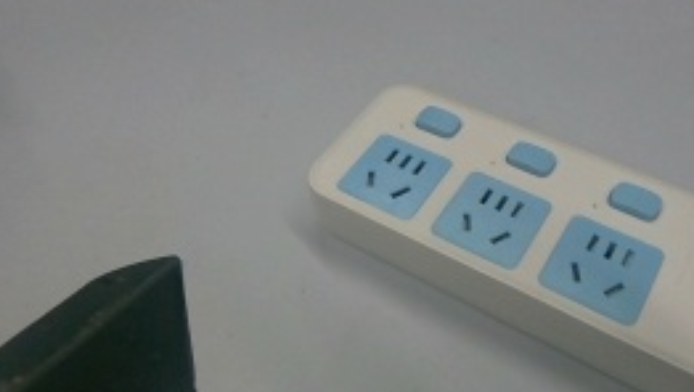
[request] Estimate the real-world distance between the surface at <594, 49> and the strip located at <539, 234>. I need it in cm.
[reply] 15.5
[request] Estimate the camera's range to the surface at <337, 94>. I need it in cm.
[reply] 30.2
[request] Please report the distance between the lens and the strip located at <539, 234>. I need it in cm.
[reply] 19.7
